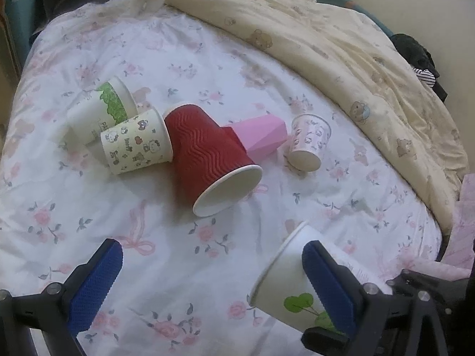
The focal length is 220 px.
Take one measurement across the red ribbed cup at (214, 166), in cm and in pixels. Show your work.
Physical size ≈ 13.4 cm
Edge pixels: (181, 106), (234, 203)
Size in the image = sqrt((234 - 181)^2 + (203 - 106)^2) = 111 px
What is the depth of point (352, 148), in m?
0.37
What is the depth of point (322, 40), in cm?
47.9
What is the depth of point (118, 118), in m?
0.24
